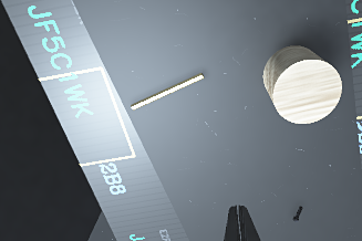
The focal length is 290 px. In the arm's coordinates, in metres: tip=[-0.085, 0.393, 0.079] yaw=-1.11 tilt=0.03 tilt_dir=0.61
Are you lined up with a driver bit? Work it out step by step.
Driver bit: pixel (167, 91)
Spot straight below the gripper: (224, 90)
Offset right in the image ~ -0.051 m
Offset up in the image ~ 0.003 m
Image right, in the arm's axes = (cos(yaw), sin(yaw)) = (cos(-1.11), sin(-1.11)) = (0.445, -0.896)
Image up, in the arm's axes = (-sin(yaw), cos(yaw)) = (0.896, 0.445)
Move = offset right * image right + offset up * image up = -0.051 * (0.445, -0.896) + 0.003 * (0.896, 0.445) = (-0.020, 0.047) m
New position = tip + move = (-0.085, 0.393) + (-0.020, 0.047) = (-0.105, 0.440) m
Length of the move = sqrt((-0.020)**2 + 0.047**2) = 0.051 m
Lined up (within 0.02 m)? 0.051 >= 0.02, so no
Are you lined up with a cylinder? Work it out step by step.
Cylinder: pixel (301, 84)
Spot straight below the gripper: (224, 90)
Offset right in the image ~ 0.057 m
Offset up in the image ~ 0.022 m
Image right, in the arm's axes = (cos(yaw), sin(yaw)) = (cos(-1.11), sin(-1.11)) = (0.445, -0.896)
Image up, in the arm's axes = (-sin(yaw), cos(yaw)) = (0.896, 0.445)
Move = offset right * image right + offset up * image up = 0.057 * (0.445, -0.896) + 0.022 * (0.896, 0.445) = (0.045, -0.041) m
New position = tip + move = (-0.085, 0.393) + (0.045, -0.041) = (-0.040, 0.352) m
Length of the move = sqrt(0.045**2 + (-0.041)**2) = 0.061 m
Lined up (within 0.02 m)? 0.061 >= 0.02, so no
